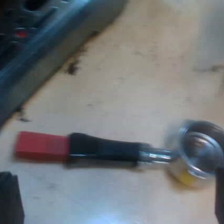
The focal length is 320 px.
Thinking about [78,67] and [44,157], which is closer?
[44,157]

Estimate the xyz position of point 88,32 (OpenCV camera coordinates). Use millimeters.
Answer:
(-27, -91, 366)

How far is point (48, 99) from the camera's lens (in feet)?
1.14

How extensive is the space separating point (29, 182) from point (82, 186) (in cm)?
4.9

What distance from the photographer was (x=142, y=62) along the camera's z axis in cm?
39.2

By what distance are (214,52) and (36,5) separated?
0.23 meters

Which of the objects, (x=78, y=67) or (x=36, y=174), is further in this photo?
(x=78, y=67)

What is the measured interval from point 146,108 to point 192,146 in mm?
70

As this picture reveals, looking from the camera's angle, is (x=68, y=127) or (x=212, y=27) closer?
(x=68, y=127)

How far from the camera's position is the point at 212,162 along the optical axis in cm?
31.5

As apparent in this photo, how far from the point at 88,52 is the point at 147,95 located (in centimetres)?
8.9

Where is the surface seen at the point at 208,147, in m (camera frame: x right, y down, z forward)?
(0.096, 0.036, 0.322)

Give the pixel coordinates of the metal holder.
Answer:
(202, 152)

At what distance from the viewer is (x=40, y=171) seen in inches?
12.09

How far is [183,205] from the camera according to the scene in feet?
1.02

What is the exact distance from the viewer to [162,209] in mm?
307

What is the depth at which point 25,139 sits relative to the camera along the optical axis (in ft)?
0.95

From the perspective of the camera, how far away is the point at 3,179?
0.11 meters
